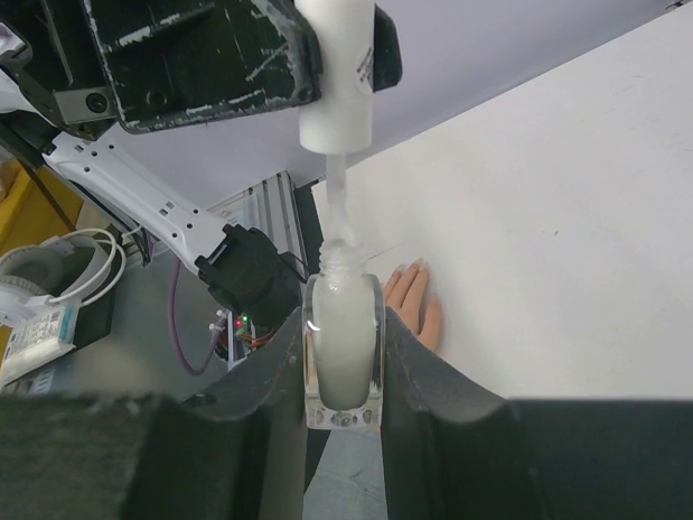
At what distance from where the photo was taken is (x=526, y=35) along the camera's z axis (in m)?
0.72

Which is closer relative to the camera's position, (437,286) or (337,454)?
(337,454)

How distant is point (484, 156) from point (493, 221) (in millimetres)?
127

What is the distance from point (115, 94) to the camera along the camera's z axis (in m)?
0.13

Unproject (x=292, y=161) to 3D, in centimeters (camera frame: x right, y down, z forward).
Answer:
(-9.7, -17.8, 79.7)

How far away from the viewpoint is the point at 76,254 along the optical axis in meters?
0.83

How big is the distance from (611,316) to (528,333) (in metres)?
0.08

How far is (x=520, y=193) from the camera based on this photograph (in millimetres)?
556

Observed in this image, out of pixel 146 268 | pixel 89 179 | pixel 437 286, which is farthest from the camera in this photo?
pixel 146 268

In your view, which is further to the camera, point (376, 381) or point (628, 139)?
point (628, 139)

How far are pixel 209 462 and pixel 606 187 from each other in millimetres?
573

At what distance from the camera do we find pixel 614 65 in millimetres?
632

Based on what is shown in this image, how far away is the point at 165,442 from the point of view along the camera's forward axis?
4.0 cm

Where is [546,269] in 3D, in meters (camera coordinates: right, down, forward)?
(0.220, 0.011, 0.476)

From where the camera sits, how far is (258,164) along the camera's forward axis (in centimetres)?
78.4

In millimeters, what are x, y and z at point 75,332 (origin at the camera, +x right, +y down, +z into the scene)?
(-442, 118, 708)

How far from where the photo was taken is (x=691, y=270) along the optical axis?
41.5cm

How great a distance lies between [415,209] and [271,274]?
0.23 meters

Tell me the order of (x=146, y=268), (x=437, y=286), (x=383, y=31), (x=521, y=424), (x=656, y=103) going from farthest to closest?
(x=146, y=268)
(x=656, y=103)
(x=437, y=286)
(x=383, y=31)
(x=521, y=424)

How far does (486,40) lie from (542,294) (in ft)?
1.54

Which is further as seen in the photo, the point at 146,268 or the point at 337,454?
the point at 146,268

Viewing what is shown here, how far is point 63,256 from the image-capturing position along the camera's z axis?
2.736 ft

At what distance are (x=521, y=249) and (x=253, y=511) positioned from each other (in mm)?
494
